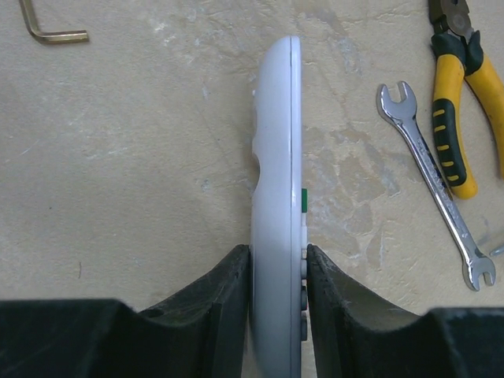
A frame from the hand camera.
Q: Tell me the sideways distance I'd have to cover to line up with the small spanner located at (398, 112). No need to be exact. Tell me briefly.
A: Approximately 68 millimetres to the right.
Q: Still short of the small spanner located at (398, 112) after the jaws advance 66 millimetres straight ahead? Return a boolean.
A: true
